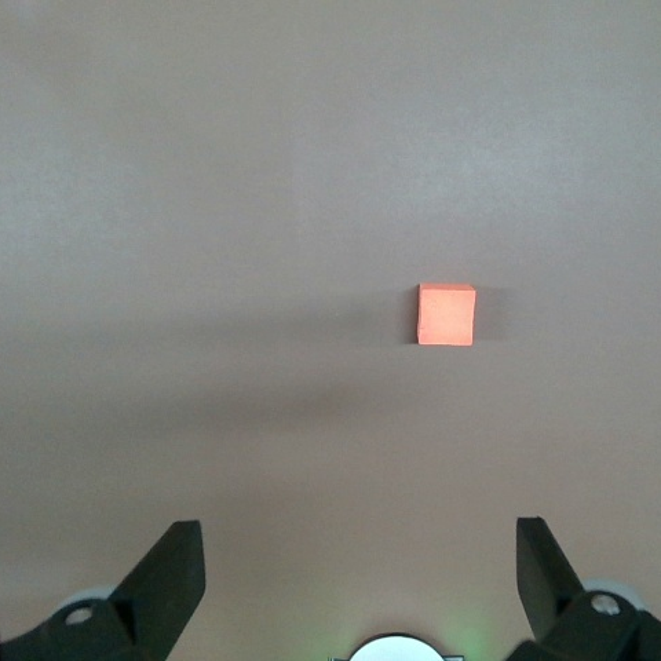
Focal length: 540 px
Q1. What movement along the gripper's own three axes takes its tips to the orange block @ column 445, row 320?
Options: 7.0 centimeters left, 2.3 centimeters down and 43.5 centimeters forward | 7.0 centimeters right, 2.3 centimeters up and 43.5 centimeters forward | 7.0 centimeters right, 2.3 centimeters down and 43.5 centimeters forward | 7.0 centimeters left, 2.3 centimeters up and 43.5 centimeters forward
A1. 7.0 centimeters right, 2.3 centimeters up and 43.5 centimeters forward

